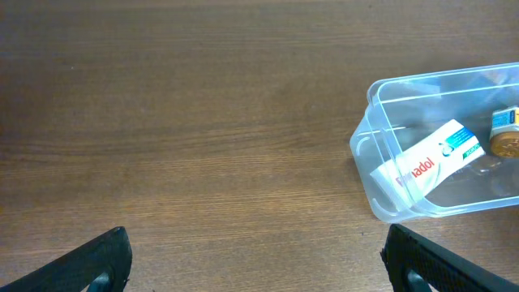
Prompt: How far should the hand move laterally to line up with the gold lid (inches)?
Response: 11.6 inches to the right.

Prompt: i need the depth for the gold lid
Use inches.
Response: 12.3 inches.

